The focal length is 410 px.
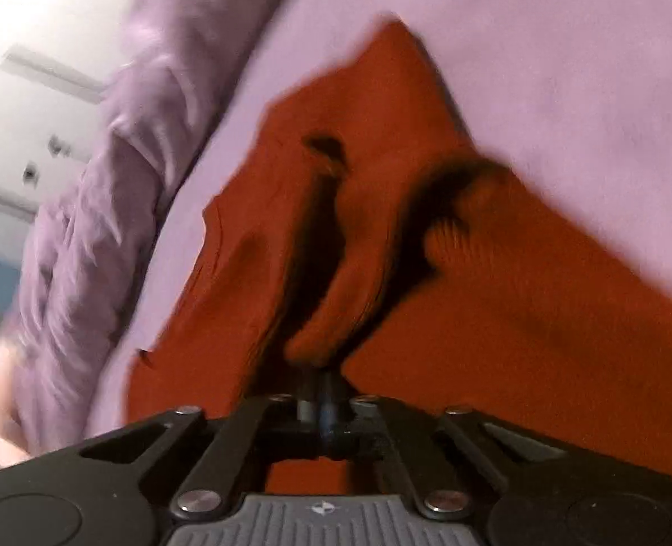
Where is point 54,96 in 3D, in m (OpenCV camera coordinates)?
(-1.414, -0.903, 1.634)

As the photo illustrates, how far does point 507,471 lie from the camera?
6.2 cm

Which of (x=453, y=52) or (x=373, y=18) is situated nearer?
(x=453, y=52)

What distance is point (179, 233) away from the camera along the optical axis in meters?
0.450

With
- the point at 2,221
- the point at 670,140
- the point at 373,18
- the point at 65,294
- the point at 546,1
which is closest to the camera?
the point at 670,140

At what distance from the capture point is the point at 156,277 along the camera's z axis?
484 millimetres

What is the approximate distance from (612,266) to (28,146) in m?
2.457

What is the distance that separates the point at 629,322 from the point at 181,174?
1.720ft

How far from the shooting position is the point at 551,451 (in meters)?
0.067

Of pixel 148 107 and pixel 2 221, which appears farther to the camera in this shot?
pixel 2 221

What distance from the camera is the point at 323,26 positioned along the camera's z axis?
0.310 m

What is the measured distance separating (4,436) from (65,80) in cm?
173.7

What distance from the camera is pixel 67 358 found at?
0.585 meters

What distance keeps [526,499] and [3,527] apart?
0.259 ft

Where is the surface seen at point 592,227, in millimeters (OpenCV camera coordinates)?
(70, -12, 98)

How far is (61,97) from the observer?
65.23 inches

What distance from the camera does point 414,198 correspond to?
0.413ft

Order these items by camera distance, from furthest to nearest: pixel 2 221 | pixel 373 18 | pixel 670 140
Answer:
pixel 2 221, pixel 373 18, pixel 670 140

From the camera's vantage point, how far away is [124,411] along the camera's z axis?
388 mm

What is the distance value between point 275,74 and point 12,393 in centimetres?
89.5

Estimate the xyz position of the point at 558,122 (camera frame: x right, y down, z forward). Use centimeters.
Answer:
(7.2, -4.9, 11.6)

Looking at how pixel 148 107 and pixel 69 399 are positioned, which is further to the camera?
pixel 69 399

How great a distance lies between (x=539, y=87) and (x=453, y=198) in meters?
0.055
